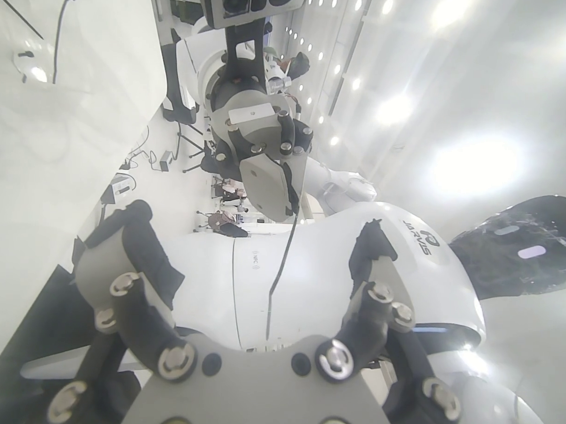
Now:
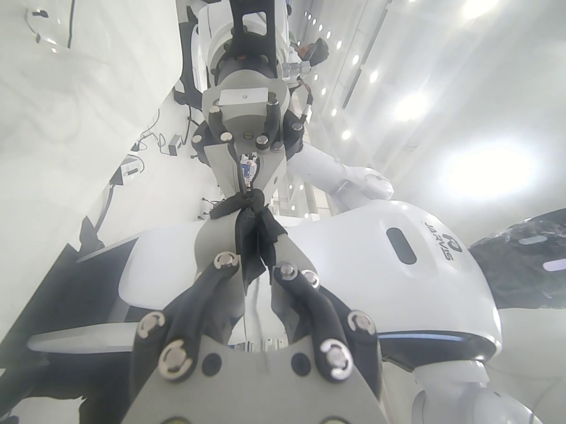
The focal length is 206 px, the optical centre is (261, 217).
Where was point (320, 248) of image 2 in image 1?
[308, 252]
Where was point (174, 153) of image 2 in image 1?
[166, 168]
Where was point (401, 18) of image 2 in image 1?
[376, 29]
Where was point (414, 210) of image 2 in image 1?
[394, 210]
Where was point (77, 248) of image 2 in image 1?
[69, 270]
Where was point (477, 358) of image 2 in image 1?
[463, 348]
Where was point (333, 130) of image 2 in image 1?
[322, 137]
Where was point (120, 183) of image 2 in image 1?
[112, 202]
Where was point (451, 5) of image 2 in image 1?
[422, 15]
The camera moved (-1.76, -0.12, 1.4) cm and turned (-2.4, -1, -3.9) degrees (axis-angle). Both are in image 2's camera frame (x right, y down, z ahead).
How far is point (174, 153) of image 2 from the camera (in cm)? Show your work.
In image 1: (166, 168)
Lens distortion: small
Corrected for the turn = (166, 168) rotated by (2.4, 1, 3.9) degrees = (173, 153)
Disparity in x = 173 - 174 = -1 px, too small to triangulate
Depth ~ 235.0 cm
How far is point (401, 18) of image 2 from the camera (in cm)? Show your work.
In image 1: (376, 29)
Lens distortion: small
Corrected for the turn = (376, 29) rotated by (2.4, 1, 3.9) degrees = (399, 19)
Disparity in x = 399 - 401 = -2 px, too small to triangulate
Depth ~ 385.6 cm
